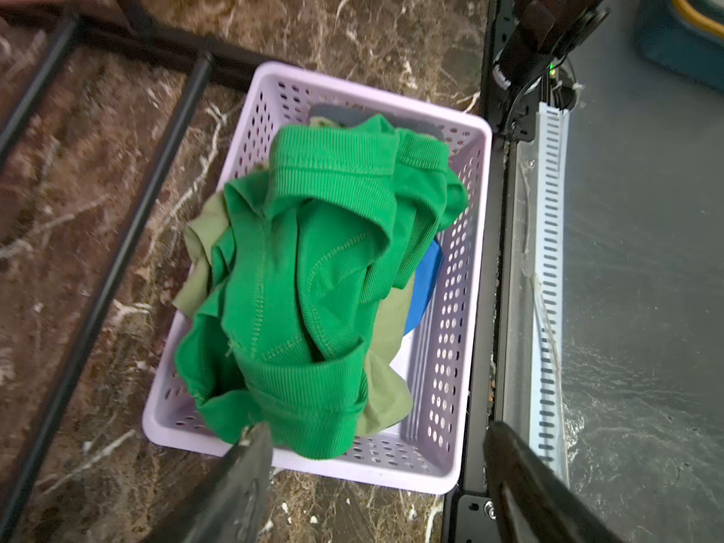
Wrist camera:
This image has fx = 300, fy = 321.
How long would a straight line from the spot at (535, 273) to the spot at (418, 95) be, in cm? Around 27.7 centimeters, point to point.
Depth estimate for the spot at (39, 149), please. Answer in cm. Roughly 36.3 centimeters from the viewpoint.
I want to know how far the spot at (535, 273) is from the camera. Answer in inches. Roughly 14.9 inches.
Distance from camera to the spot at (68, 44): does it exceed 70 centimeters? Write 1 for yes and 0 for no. 0
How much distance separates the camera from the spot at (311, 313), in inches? Around 8.5 inches.
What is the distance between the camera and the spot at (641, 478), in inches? Around 13.3 inches.
